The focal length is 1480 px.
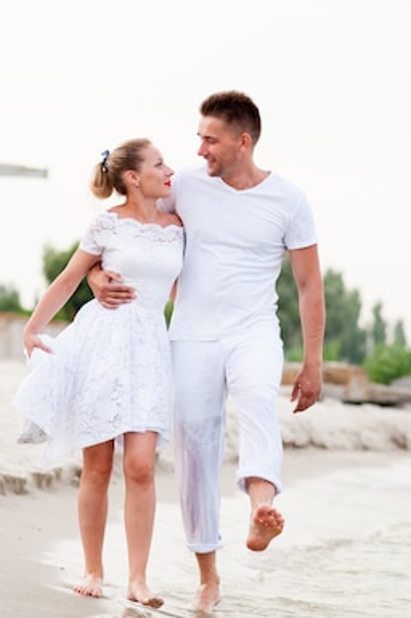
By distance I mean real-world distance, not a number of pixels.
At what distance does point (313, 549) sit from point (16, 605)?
11.6ft

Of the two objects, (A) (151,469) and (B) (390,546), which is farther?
(B) (390,546)

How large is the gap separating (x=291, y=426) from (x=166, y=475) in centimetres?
551

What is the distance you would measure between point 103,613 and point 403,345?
27151 mm

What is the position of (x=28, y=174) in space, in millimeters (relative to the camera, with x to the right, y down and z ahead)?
(-3996, -3037, 33140)

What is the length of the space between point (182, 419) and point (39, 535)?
1.49 metres

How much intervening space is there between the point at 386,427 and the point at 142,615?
541 inches

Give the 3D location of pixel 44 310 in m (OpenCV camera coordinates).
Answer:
(-0.59, 0.01, 5.37)

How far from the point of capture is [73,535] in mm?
6734

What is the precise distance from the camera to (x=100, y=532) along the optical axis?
5390 millimetres

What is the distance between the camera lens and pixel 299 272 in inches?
209

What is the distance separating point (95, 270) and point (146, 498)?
33.5 inches

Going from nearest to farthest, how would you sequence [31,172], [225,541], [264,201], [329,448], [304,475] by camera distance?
[264,201] < [225,541] < [304,475] < [329,448] < [31,172]

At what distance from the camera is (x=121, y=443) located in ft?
17.5

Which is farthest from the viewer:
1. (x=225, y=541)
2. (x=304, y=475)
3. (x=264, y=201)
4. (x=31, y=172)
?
(x=31, y=172)

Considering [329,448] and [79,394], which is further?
[329,448]

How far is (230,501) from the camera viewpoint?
9.61 meters

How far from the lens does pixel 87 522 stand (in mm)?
5400

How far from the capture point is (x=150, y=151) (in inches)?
210

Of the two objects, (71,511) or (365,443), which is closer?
(71,511)

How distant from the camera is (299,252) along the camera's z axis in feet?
17.4

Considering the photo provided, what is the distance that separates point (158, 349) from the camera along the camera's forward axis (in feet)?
17.3

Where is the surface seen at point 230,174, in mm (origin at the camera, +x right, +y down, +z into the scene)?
(89, -484, 5299)
